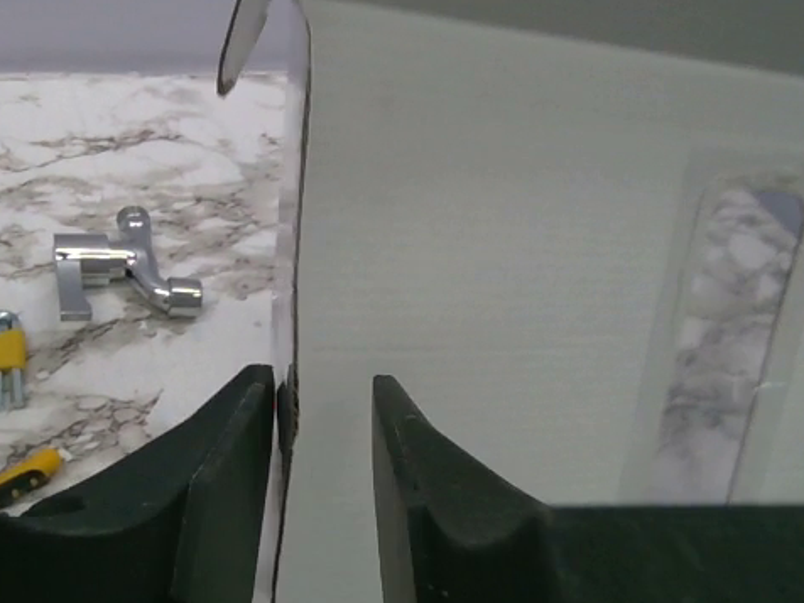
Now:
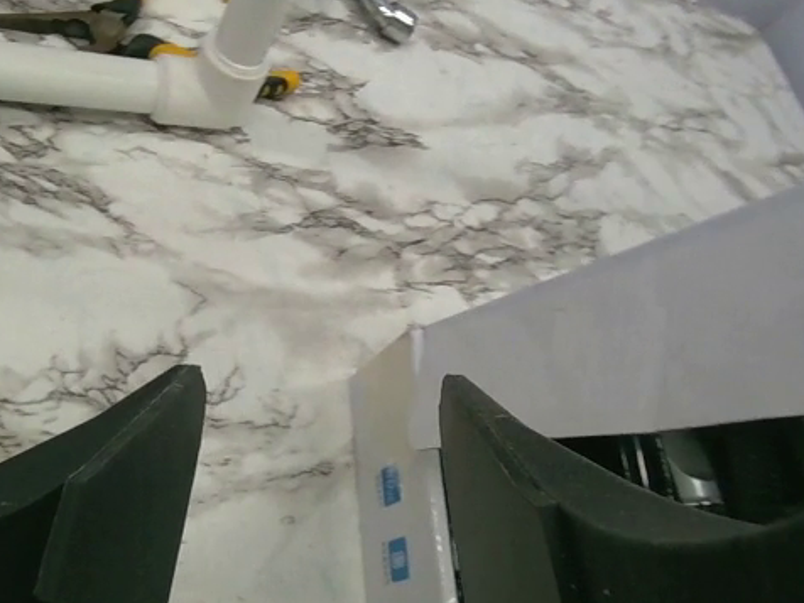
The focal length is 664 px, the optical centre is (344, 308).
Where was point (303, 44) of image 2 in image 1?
[68, 383]
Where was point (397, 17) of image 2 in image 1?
[178, 293]
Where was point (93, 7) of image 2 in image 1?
out of view
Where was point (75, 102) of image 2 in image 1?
out of view
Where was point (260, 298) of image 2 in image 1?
out of view
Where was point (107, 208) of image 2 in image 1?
out of view
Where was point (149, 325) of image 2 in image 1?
out of view
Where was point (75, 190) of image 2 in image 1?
out of view
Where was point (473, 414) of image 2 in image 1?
on the gripper
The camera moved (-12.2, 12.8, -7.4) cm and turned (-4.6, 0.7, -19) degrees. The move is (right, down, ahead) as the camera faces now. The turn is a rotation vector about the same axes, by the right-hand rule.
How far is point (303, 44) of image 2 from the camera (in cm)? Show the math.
In image 1: (68, 383)
Lens distortion: small
Corrected for the turn = (68, 383) rotated by (4.6, -0.7, 19) degrees = (58, 235)
Parallax in x = 58 - 303 = -245 px
Pixels from centre = 58 - 344 = -286 px
Depth = (focal length * move right - pixels from centre * move ahead) / parallax = (664 * (-12.2) - (-286) * (-7.4)) / (-245) = (-8100.8 - 2116.4) / (-245) = -10217.2 / (-245) = 41.7 cm
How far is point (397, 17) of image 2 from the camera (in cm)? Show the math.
In image 1: (178, 293)
Lens distortion: small
Corrected for the turn = (178, 293) rotated by (4.6, -0.7, 19) degrees = (191, 185)
Parallax in x = 191 - 397 = -206 px
Pixels from centre = 191 - 344 = -153 px
Depth = (focal length * move right - pixels from centre * move ahead) / parallax = (664 * (-12.2) - (-153) * (-7.4)) / (-206) = (-8100.8 - 1132.2) / (-206) = -9233 / (-206) = 44.8 cm
